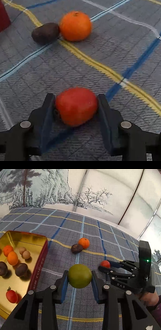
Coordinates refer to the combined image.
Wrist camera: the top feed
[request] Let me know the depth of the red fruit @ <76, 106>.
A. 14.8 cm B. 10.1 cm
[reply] B
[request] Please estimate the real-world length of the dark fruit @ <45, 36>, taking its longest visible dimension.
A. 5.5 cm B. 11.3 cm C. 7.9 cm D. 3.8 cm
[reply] D
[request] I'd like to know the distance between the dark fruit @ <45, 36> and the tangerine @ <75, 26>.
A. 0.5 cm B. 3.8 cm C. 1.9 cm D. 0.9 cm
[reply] B
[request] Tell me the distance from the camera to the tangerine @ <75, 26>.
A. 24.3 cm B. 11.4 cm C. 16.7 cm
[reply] C
